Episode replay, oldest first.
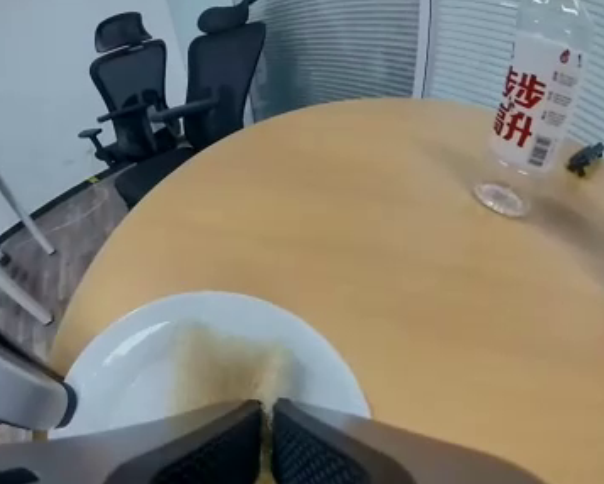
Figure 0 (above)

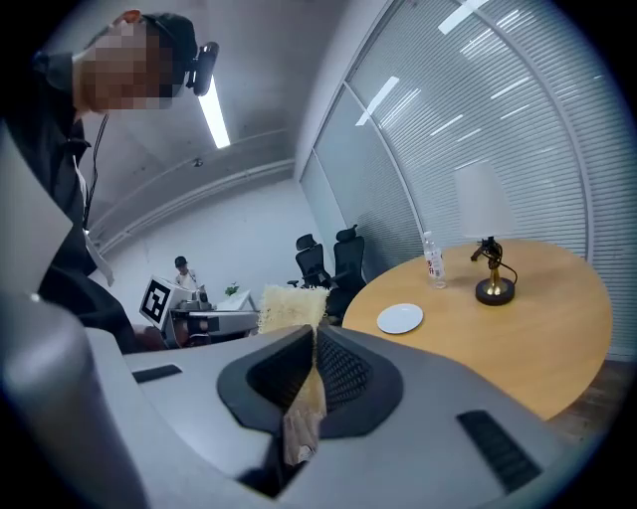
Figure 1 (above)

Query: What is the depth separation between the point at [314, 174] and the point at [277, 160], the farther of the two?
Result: 404 millimeters
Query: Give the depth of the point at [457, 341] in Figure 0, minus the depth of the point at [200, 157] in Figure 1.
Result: -1821 millimeters
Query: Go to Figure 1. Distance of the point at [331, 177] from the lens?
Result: 1947 millimeters
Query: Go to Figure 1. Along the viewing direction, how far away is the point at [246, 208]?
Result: 2888 millimeters
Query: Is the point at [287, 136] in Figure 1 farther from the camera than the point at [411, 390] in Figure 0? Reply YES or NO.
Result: YES
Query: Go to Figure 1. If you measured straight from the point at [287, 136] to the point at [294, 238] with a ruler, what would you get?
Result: 2067 millimeters
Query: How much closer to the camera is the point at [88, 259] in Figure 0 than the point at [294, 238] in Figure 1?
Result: 1748 millimeters
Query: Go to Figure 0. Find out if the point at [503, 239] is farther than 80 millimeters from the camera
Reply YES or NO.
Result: YES
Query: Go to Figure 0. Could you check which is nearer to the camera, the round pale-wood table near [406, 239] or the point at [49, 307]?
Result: the round pale-wood table near [406, 239]
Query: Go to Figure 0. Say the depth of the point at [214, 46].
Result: 1042 millimeters
